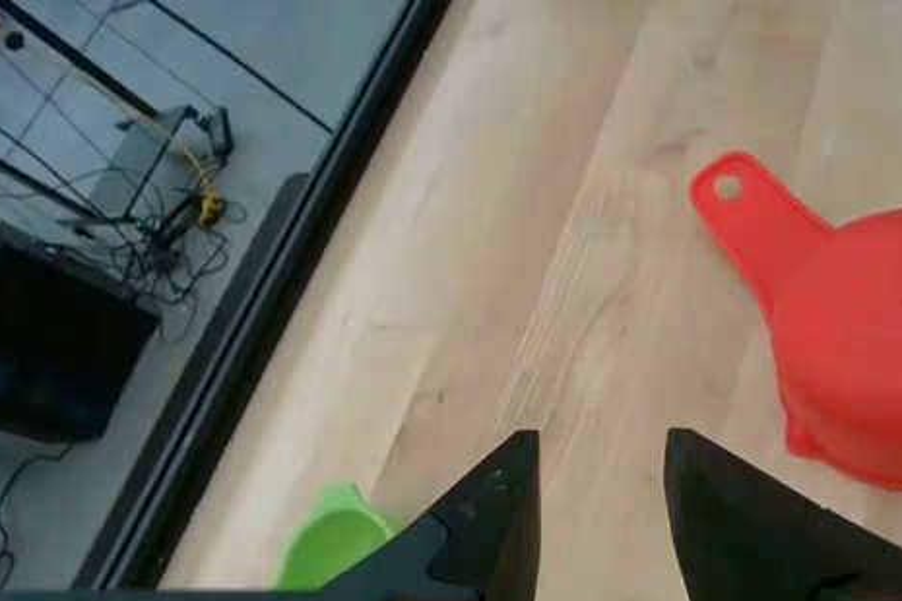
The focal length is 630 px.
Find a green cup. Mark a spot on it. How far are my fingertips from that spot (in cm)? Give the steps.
Where the fingertips would meet: at (604, 464), depth ~ 11.0 cm
Green cup: at (344, 532), depth ~ 23.6 cm
Forward = object depth - fingertip depth = 23.6 - 11.0 = 12.6 cm
Right of the fingertips ~ -8.6 cm
Down from the fingertips ~ 4.8 cm
Total distance = sqrt(forward**2 + right**2 + down**2) = sqrt(12.6**2 + (-8.6)**2 + 4.8**2) = 16.0 cm
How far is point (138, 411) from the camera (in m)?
1.966
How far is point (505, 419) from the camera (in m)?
0.256
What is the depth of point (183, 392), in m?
1.881
